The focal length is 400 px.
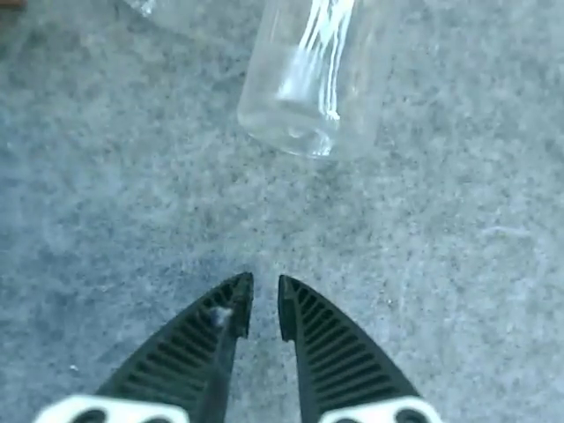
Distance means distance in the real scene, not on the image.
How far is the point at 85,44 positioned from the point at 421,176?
0.13 m

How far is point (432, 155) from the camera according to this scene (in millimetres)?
145

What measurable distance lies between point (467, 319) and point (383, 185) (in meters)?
0.06

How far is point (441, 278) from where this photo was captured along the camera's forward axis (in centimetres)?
14.0

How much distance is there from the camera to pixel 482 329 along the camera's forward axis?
5.50 inches

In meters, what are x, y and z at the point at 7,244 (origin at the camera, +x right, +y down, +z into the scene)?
(-0.091, 0.010, 0.128)

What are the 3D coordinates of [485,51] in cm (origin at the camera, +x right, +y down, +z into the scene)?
(7.4, -6.1, 15.2)

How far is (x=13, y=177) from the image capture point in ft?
0.43

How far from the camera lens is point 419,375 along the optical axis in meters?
0.14

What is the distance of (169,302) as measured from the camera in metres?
0.13

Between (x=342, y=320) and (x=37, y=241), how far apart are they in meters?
0.10

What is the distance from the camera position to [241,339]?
0.13 meters

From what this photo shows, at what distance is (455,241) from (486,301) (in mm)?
23

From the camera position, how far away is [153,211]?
13.3 centimetres

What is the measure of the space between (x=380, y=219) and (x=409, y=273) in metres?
0.02

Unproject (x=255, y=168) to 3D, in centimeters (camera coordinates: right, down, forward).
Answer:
(-1.3, -1.5, 13.8)

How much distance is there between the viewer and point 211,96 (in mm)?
140

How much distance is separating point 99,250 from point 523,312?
0.484 ft
